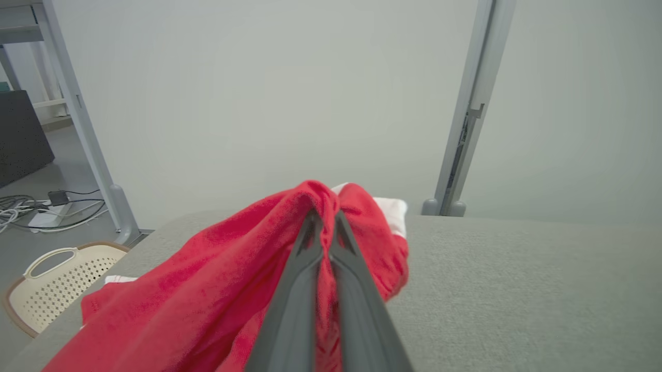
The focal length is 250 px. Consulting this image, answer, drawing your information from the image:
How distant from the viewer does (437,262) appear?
0.304 m

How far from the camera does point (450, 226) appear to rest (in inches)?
15.33

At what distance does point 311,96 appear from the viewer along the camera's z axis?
2.088ft

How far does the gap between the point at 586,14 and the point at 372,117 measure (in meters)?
0.493

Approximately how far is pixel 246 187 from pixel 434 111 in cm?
56.3

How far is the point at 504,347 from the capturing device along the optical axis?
207 millimetres

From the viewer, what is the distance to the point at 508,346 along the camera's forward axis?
0.207m

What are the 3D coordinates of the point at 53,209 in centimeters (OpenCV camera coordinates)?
(-124.1, 6.1, 107.3)

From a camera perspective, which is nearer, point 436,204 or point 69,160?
point 436,204

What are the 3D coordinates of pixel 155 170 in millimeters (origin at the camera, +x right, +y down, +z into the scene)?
(-537, -79, 761)

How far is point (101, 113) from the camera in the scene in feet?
2.257

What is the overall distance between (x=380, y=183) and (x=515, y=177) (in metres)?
0.362

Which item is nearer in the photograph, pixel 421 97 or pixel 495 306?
pixel 495 306

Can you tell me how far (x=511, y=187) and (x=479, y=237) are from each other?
1.497 ft

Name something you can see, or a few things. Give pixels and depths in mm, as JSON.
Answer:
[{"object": "cream perforated basket", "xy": [57, 289], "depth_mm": 603}, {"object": "grey frame leg", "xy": [88, 144], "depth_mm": 724}]

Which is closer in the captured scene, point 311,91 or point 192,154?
point 311,91

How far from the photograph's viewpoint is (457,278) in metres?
0.279

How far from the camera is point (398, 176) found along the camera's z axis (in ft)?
2.359
